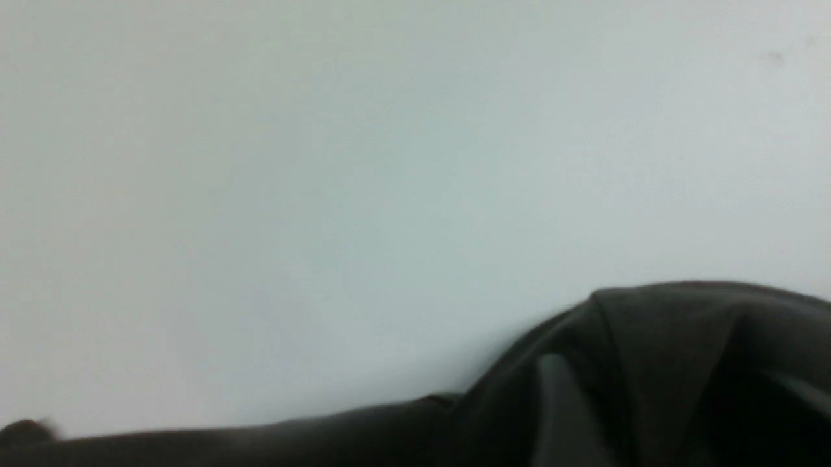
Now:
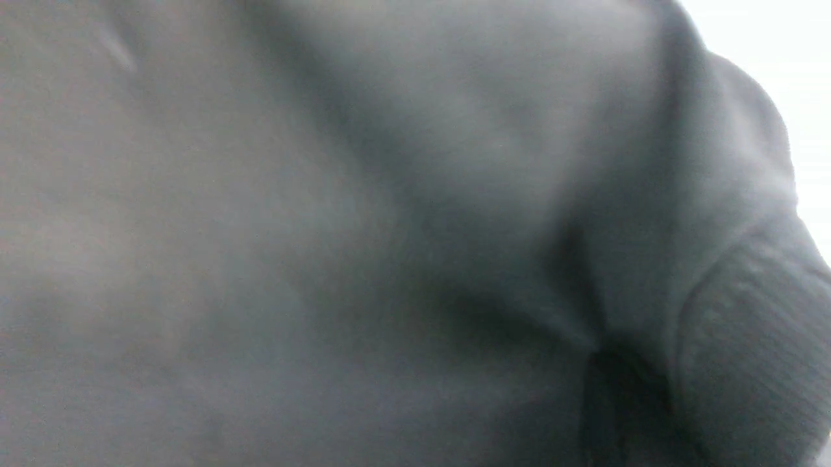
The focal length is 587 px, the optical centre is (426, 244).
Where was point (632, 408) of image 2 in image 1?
on the gripper
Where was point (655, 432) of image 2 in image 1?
on the gripper
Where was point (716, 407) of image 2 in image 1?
on the gripper
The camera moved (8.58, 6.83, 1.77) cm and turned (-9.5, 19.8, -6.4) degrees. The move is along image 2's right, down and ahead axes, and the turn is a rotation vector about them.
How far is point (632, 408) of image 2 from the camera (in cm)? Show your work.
Same point in image 1: it moves with the camera, so can't triangulate
Depth by eye ≈ 9.2 cm
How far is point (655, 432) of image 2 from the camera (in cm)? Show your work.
Same point in image 1: it moves with the camera, so can't triangulate
Depth by eye ≈ 8.8 cm
